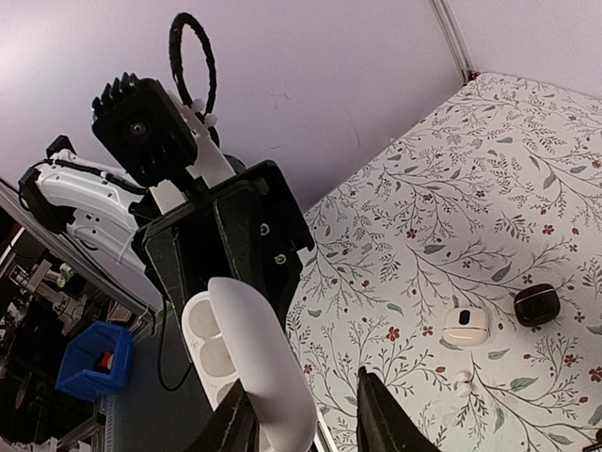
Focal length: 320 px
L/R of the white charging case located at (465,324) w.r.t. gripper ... Right
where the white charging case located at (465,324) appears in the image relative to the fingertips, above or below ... Above
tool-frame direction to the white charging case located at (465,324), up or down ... Down
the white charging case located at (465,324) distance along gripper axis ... 17 centimetres
